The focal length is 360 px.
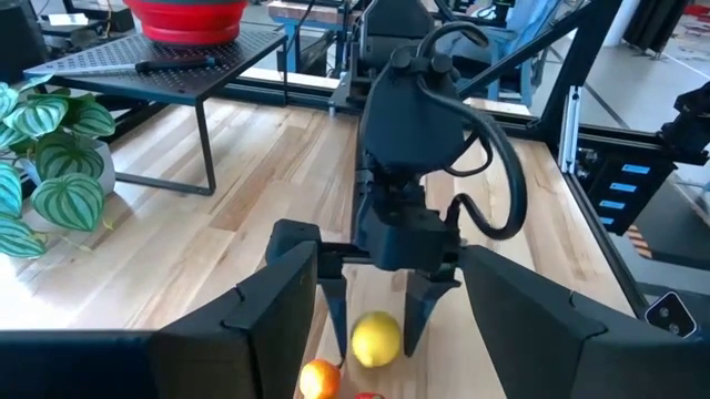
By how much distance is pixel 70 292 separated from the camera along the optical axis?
342mm

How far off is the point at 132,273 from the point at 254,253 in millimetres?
122

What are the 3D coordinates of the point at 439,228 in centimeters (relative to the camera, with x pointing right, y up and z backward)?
(5.4, -1.7, -23.7)

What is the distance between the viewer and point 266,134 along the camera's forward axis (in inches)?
24.61

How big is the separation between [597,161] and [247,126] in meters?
0.658

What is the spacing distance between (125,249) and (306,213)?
206mm

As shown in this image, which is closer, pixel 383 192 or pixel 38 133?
pixel 383 192

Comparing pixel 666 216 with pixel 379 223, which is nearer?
pixel 379 223

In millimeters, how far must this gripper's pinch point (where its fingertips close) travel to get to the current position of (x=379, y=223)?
132

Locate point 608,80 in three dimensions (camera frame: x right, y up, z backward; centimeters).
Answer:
(275.4, 133.9, -389.8)

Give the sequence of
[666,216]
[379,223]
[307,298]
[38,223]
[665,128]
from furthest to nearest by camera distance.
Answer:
1. [666,216]
2. [665,128]
3. [38,223]
4. [379,223]
5. [307,298]

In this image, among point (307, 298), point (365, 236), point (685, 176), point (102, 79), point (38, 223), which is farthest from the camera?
point (685, 176)

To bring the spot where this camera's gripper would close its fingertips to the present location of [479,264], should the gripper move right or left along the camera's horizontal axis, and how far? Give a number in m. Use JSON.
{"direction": "right", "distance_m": 0.021}

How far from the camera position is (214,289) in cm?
35.8

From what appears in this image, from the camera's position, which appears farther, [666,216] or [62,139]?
[666,216]

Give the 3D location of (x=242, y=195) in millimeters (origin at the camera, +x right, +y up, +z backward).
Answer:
(-155, 9, -485)

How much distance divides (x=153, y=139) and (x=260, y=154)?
7.12 inches

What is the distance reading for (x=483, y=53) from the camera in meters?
1.855

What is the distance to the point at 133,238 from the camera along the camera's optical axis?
0.405 m

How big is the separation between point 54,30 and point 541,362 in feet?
16.559

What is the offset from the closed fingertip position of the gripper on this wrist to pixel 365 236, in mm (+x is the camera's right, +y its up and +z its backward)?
(-4, -6, -158)

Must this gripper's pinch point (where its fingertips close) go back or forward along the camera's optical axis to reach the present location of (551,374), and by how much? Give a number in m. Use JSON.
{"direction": "back", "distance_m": 0.044}

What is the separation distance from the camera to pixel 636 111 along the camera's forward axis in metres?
3.231

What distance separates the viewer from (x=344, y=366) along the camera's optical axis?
306 mm

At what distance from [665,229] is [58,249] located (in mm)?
2538

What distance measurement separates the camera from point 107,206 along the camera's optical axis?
44.4 cm

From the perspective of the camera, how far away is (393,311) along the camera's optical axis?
35.5cm
